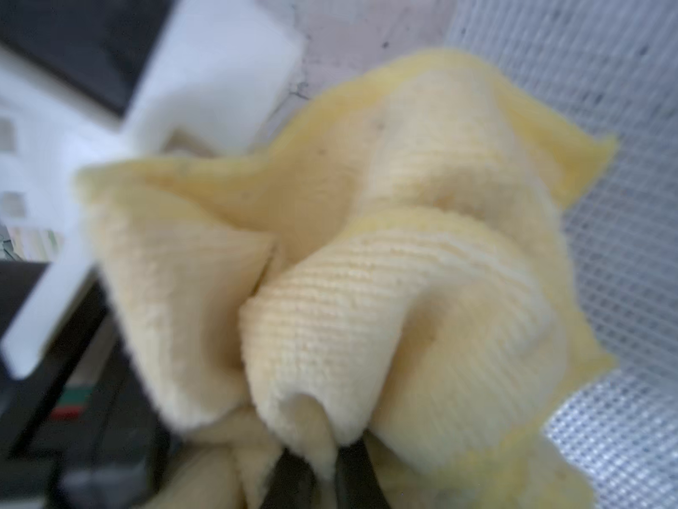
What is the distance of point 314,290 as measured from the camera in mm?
55

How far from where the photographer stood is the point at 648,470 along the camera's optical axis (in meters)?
0.095

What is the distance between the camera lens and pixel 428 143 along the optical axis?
2.06 inches

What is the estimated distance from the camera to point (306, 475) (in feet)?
0.213

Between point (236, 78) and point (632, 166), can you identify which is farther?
point (632, 166)

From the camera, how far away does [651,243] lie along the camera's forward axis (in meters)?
0.080

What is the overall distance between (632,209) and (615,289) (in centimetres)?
2.1

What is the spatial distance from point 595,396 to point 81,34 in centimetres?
15.0

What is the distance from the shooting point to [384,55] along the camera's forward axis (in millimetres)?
96

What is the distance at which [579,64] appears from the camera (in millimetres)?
76

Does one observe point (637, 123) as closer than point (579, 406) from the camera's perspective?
Yes

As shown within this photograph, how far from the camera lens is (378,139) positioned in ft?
0.188

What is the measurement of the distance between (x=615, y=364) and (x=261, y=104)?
0.365ft

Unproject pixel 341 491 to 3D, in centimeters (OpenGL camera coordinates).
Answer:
(0.0, -4.7, -6.1)

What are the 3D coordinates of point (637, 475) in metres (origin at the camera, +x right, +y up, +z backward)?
(0.092, -0.064, -0.096)

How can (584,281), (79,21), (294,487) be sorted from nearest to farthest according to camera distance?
(79,21), (294,487), (584,281)

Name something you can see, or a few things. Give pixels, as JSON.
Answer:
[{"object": "bunched yellow cloth", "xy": [399, 286]}]

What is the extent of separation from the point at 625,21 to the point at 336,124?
0.072 m
